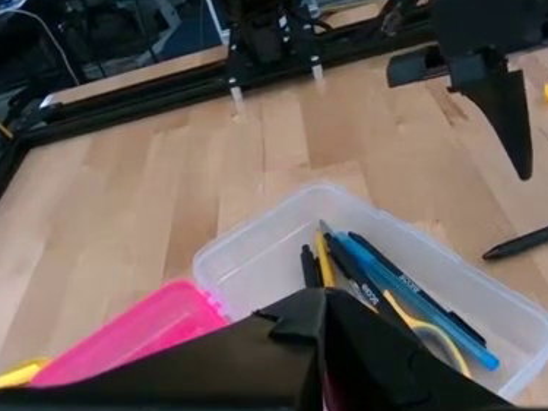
**Question:** Which is at less depth: the spot at (x=97, y=180) or the spot at (x=275, y=187)? Return JSON.
**Answer:** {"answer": "spot at (x=275, y=187)"}

**Question:** Which is at less depth: the spot at (x=373, y=46) or the spot at (x=92, y=230)? Return JSON.
**Answer:** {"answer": "spot at (x=92, y=230)"}

**Question:** Which is at less depth: the spot at (x=288, y=312) or the spot at (x=401, y=24)? Return JSON.
**Answer:** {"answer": "spot at (x=288, y=312)"}

**Question:** Estimate how far from the lens the spot at (x=256, y=72) is. Answer in millimeters. Return JSON.
**Answer:** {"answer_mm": 619}

**Question:** If you stretched a string from the spot at (x=256, y=72) straight to the spot at (x=92, y=230), how long would it be, in millimeters? Return JSON.
**Answer:** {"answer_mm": 288}

**Question:** The spot at (x=97, y=180) to the spot at (x=288, y=312), how far, in millimeters? Return JSON.
**Answer:** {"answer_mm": 525}

